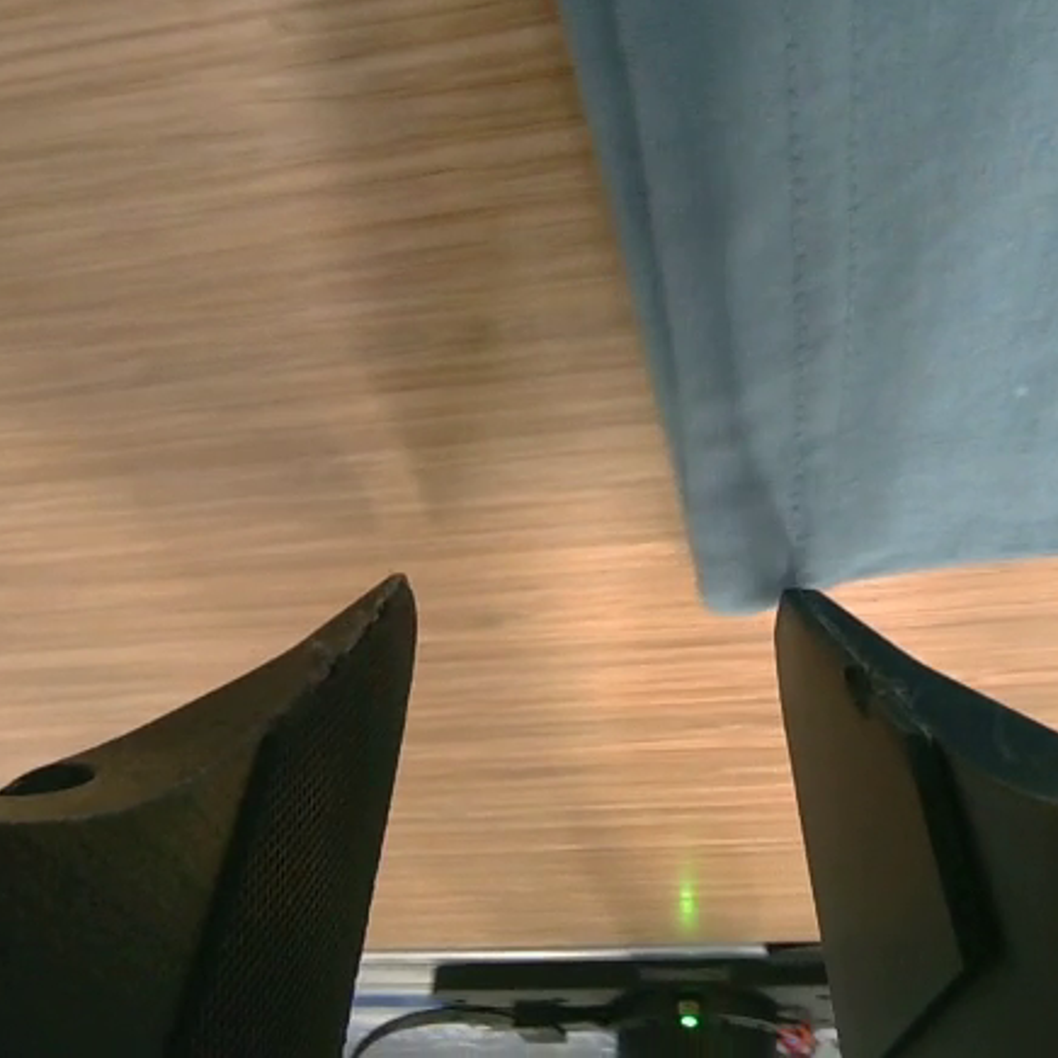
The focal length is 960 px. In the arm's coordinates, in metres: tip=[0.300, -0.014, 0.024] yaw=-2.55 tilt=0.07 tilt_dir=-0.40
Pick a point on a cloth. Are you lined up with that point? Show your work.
Cloth: pixel (1005, 185)
Where the gripper would land: (605, 533)
Error right in the picture ≈ 0.045 m
Error up in the picture ≈ 0.067 m
Picture right, in the arm's axes = (cos(yaw), sin(yaw)) = (cos(-2.55), sin(-2.55)) = (-0.830, -0.558)
Picture up, in the arm's axes = (-sin(yaw), cos(yaw)) = (0.558, -0.830)
Move = error right × picture right + error up × picture up = 0.045 × (-0.830, -0.558) + 0.067 × (0.558, -0.830) = (0.000, -0.081) m
Goal = tip + move = (0.300, -0.014) + (0.000, -0.081) = (0.300, -0.095) m
Length of the move = √(0.000² + (-0.081)²) = 0.081 m
Lined up (within 0.02 m)? 0.081 ≥ 0.02, so no
